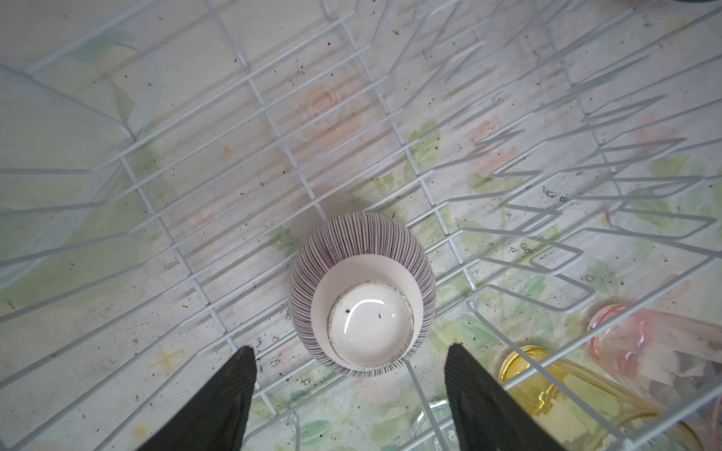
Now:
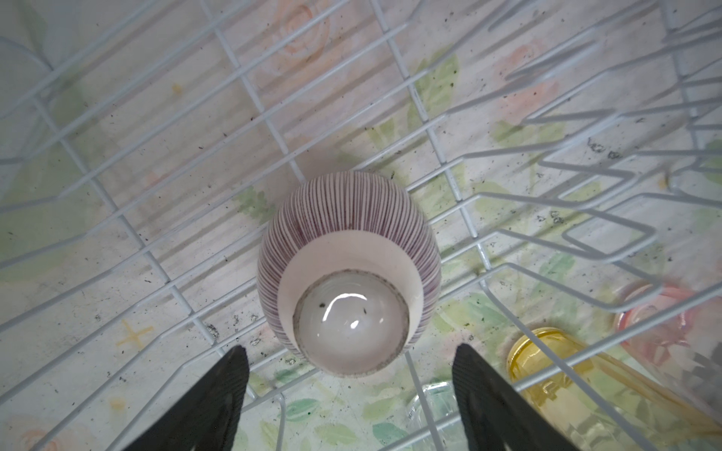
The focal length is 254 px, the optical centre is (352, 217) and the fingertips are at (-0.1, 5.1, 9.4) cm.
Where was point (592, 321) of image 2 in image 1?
[567, 340]
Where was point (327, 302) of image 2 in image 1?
[351, 308]
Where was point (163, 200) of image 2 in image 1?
[206, 235]
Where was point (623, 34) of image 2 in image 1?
[557, 113]
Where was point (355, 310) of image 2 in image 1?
[372, 315]
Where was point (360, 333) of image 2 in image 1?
[376, 334]
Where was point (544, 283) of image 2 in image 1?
[522, 303]
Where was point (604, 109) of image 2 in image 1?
[551, 165]
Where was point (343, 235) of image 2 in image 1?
[362, 258]
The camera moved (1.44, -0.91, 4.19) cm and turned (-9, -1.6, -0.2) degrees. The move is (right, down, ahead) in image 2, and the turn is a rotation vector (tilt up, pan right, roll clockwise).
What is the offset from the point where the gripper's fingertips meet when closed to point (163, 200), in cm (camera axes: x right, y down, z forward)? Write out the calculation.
Same point in image 1: (206, 235)
Lens distortion: small
Corrected for the turn = (206, 235) rotated by (9, 1.6, 0.2) degrees = (215, 195)
Disparity in x = 215 - 163 = 52 px
Pixels from centre = 215 - 352 = -137 px
Depth = (focal length * move right - pixels from centre * move ahead) / disparity = (254 * 1.44 - (-137) * 4.19) / 52 = (365.76 - (-574.03)) / 52 = 939.79 / 52 = 18.1 cm
Right of the camera = (x - centre x) * depth / focal length = (163 - 352) * 18.1 / 254 = -13.5 cm
Down from the camera = (y - centre y) * depth / focal length = (200 - 217) * 18.1 / 254 = -1.2 cm
From the fingertips = (right, down, depth) - fingertips = (-13.5, -1.2, 18.1) - (-0.1, 5.1, 9.4) = (-13.4, -6.3, 8.7) cm
Is that point where the fingertips would close? no
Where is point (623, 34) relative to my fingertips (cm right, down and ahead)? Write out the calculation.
Same point in image 1: (557, 113)
Lens distortion: small
Corrected for the turn = (557, 113) rotated by (9, 1.6, 0.2) degrees = (587, 60)
Disparity in x = 587 - 623 = -36 px
Pixels from centre = 587 - 352 = 235 px
Depth = (focal length * move right - pixels from centre * move ahead) / disparity = (254 * 1.44 - 235 * 4.19) / (-36) = (365.76 - 984.65) / (-36) = -618.89 / (-36) = 17.2 cm
Right of the camera ~ 18.5 cm
Down from the camera ~ -11.6 cm
From the fingertips = (right, down, depth) - fingertips = (18.5, -11.6, 17.2) - (-0.1, 5.1, 9.4) = (18.6, -16.7, 7.8) cm
Is that point where the fingertips would close? no
